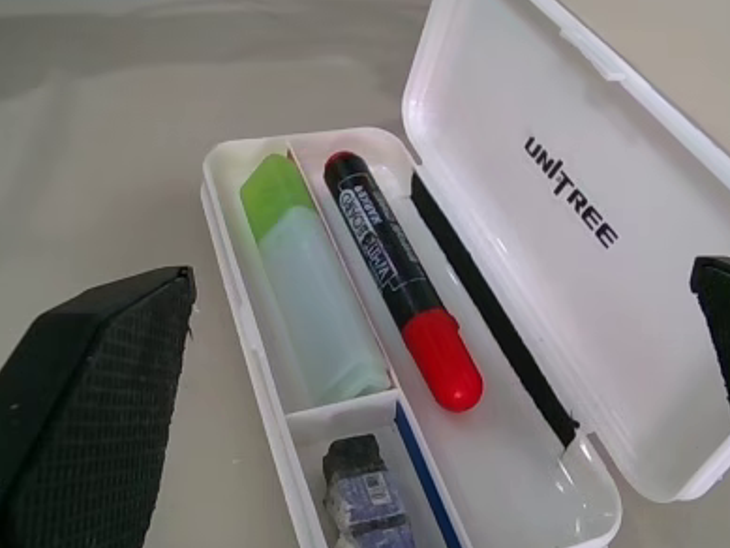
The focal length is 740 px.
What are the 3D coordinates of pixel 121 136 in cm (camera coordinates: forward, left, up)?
(33.6, 11.0, 6.3)

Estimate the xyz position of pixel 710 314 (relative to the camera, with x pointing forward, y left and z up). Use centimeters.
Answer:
(9.9, -4.7, -0.5)

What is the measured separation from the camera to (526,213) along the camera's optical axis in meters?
0.26

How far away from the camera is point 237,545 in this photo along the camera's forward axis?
0.20 metres

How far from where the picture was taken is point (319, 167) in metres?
0.31

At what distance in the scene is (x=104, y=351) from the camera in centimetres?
7.2

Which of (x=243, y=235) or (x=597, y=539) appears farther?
(x=243, y=235)

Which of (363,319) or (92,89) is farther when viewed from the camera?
(92,89)

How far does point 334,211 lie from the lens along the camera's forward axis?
294mm

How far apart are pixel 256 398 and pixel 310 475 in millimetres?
35

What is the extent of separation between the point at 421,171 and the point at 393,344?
0.293 feet

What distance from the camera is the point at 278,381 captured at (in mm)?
239

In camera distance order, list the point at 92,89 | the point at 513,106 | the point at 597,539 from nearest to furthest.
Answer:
the point at 597,539
the point at 513,106
the point at 92,89

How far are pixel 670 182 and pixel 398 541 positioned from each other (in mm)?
119

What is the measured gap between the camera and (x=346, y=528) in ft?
0.64

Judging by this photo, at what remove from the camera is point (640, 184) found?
8.12 inches

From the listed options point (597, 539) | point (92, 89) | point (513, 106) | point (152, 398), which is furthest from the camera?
point (92, 89)

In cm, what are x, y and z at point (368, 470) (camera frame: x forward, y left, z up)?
(20.3, -0.1, -5.3)

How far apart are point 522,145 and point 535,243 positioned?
3.5cm

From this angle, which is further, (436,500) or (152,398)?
(436,500)

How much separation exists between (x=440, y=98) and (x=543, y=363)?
0.12 m

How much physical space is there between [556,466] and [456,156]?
13.2cm

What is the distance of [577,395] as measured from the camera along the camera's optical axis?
0.755 feet
